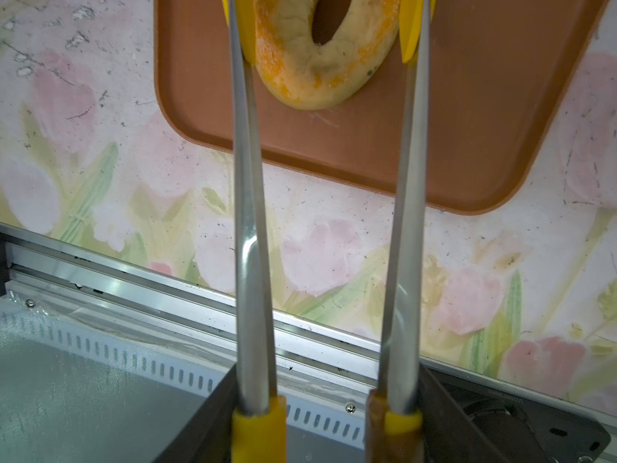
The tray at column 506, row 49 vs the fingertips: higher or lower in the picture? In the picture, the tray at column 506, row 49 appears higher than the fingertips.
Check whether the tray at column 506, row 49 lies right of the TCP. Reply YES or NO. YES.
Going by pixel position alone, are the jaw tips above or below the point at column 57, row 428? In the image, the jaw tips are above the point at column 57, row 428.
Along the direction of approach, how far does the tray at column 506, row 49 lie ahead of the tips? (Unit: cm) 13.3 centimeters or so.
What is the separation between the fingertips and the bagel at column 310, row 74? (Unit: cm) About 14.6 centimeters from the bagel at column 310, row 74.
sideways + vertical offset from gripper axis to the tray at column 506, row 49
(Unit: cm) The sideways and vertical offset from the gripper's axis to the tray at column 506, row 49 is 11.5 centimeters to the right and 10.8 centimeters up.
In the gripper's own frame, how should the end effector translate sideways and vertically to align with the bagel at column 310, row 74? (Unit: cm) Move 0.9 centimeters to the left and 9.4 centimeters up.
